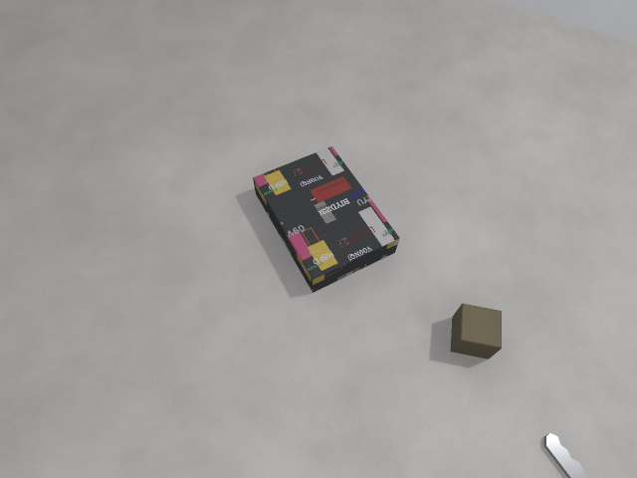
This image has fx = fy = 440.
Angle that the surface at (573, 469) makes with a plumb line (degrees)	89
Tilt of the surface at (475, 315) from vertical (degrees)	90
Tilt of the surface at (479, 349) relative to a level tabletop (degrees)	89
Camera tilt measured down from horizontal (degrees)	59
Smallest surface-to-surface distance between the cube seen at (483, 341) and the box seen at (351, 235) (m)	0.05
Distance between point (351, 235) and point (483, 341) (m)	0.09
